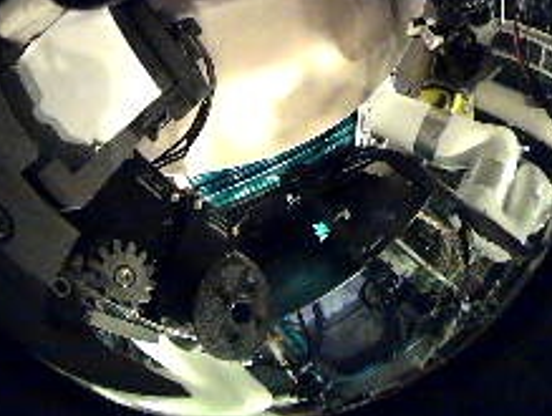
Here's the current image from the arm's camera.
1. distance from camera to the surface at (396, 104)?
11.9 inches.
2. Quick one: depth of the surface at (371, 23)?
5.8 inches.
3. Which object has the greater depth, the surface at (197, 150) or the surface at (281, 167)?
The surface at (281, 167).
